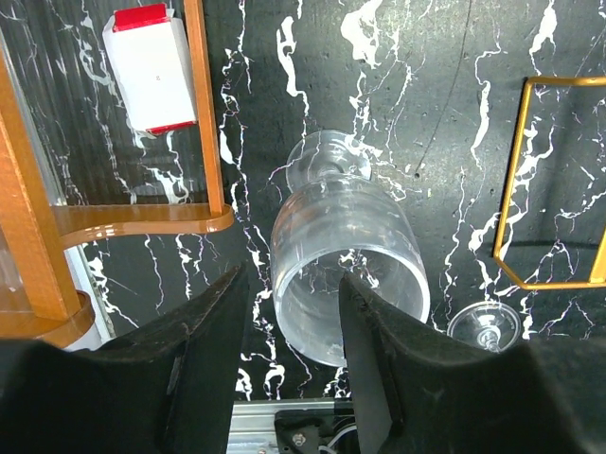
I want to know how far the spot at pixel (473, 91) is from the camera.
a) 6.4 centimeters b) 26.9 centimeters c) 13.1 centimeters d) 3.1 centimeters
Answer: b)
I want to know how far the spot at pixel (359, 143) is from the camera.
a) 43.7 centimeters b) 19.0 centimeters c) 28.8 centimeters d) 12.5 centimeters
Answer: c)
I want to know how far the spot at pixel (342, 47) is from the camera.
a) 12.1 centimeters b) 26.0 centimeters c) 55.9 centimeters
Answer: b)
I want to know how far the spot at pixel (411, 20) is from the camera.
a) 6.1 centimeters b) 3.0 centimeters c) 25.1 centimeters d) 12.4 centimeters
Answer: c)
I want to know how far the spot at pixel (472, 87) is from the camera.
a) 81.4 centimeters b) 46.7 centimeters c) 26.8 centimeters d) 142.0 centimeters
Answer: c)
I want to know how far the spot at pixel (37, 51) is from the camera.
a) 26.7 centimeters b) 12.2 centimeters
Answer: a)
